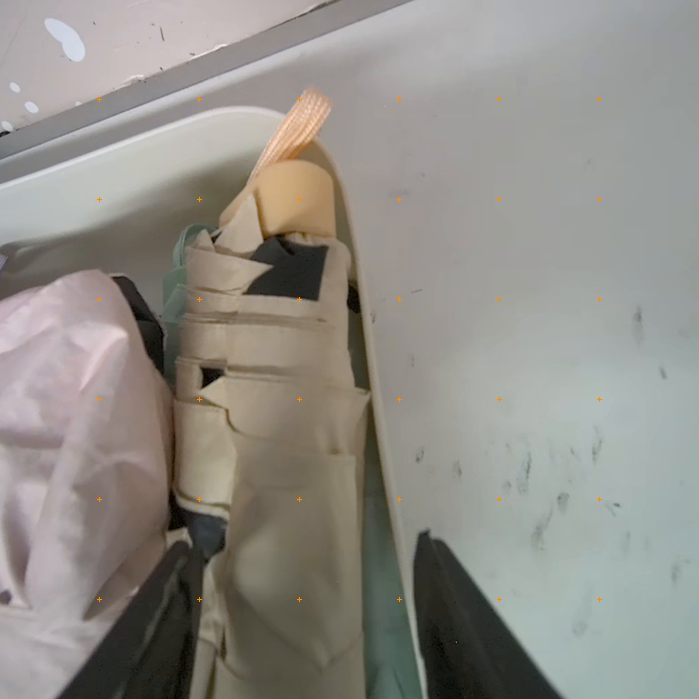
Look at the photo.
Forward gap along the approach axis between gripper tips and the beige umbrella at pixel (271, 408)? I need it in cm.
Something like 2.3 centimeters.
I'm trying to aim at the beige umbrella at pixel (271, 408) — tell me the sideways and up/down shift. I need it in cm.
0.8 centimeters left and 1.9 centimeters up, then it's aligned.
